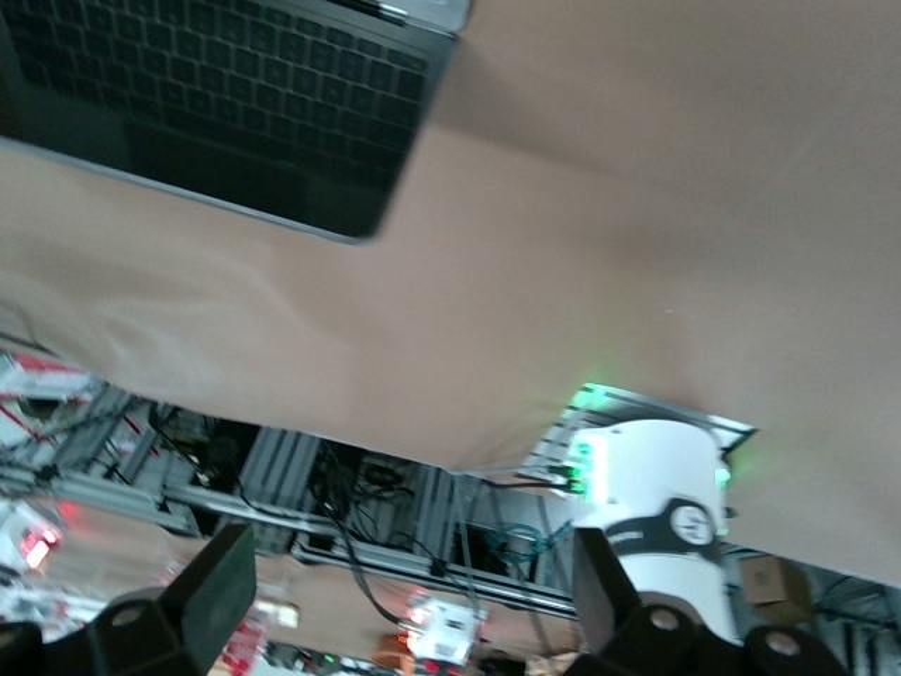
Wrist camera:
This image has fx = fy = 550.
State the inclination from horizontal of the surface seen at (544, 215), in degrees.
0
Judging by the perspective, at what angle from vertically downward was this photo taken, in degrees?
50
